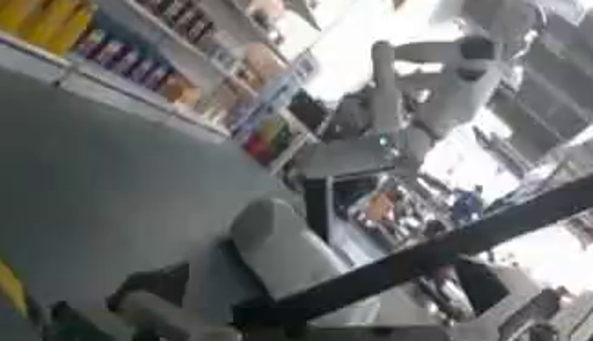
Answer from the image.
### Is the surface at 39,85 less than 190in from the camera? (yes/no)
Yes

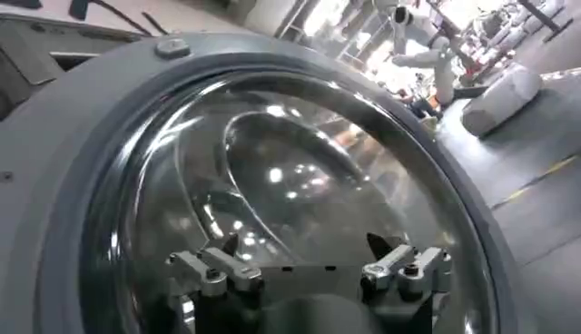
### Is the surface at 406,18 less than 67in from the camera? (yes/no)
No

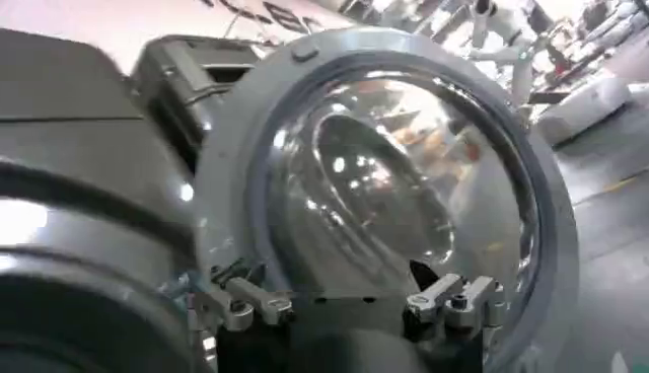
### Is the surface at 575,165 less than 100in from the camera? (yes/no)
Yes

